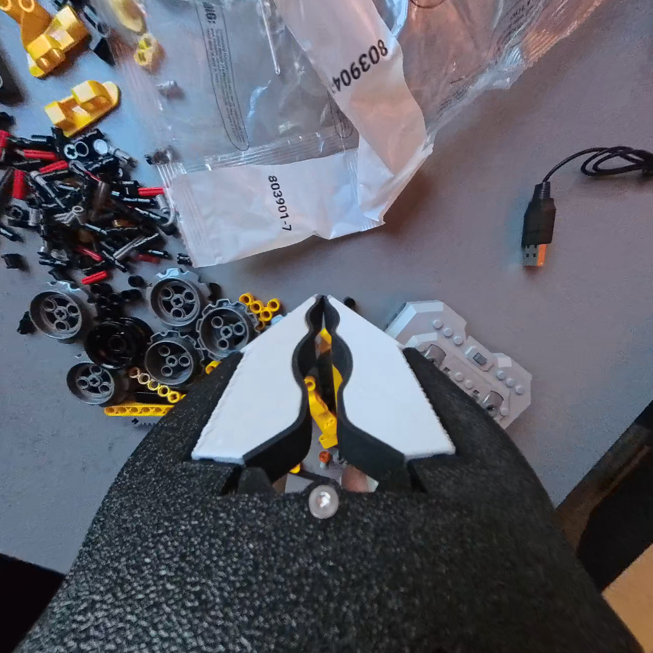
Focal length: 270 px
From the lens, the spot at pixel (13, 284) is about 174 millimetres away.
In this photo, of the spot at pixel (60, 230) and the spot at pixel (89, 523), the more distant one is the spot at pixel (89, 523).
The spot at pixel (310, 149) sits 160 millimetres from the camera.
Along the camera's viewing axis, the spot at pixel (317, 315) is 124 millimetres out.
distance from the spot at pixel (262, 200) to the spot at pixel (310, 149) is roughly 48 millimetres
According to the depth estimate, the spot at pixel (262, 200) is 142 millimetres from the camera.
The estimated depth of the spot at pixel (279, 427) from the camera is 70 millimetres.
